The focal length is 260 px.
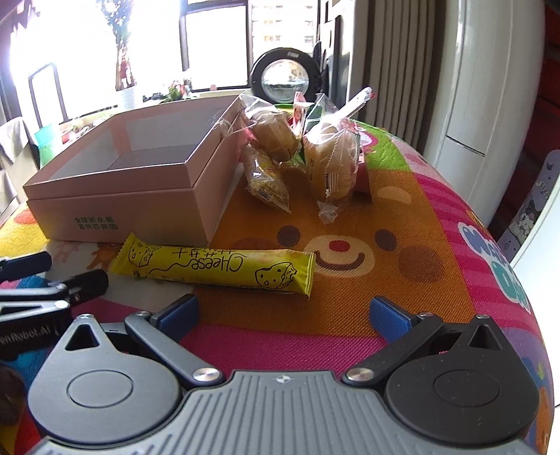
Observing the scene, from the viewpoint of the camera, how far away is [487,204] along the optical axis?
0.643 metres

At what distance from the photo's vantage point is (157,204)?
0.163m

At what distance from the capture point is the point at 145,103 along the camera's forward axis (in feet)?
7.637

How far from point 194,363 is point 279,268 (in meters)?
0.092

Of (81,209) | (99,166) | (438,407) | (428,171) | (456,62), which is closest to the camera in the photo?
(438,407)

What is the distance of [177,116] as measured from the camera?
294 mm

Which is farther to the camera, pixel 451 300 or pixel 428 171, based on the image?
pixel 428 171

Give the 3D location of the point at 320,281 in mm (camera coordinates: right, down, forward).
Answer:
(24, 28, 162)

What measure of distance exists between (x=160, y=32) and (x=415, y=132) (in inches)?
107.42

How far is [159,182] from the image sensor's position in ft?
0.500

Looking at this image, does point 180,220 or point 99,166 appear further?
point 99,166

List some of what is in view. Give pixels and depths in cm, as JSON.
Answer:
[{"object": "colourful cartoon-print cloth", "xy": [403, 280], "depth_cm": 14.7}]

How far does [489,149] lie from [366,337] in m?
0.723

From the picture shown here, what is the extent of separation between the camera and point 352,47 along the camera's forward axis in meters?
0.647

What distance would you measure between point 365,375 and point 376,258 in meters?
0.119

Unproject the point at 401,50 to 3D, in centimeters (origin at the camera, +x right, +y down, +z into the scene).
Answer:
(37.9, -59.3, 61.7)

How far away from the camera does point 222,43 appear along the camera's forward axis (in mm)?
2068

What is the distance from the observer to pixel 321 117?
0.654 ft
